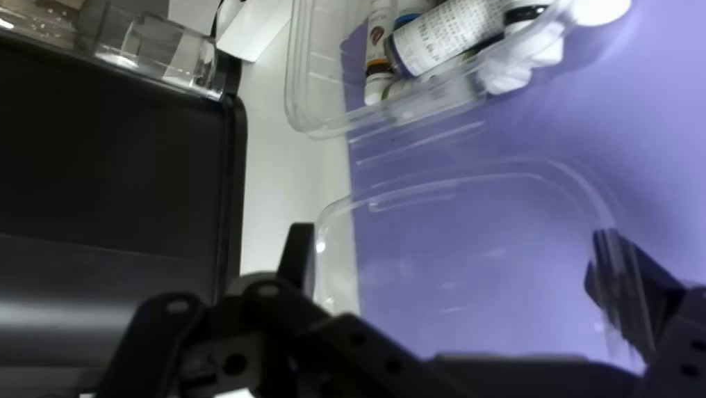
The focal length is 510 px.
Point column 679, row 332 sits 10 cm from the camera.
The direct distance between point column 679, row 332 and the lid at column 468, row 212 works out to 15 cm.
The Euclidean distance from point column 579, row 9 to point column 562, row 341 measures 13 cm.
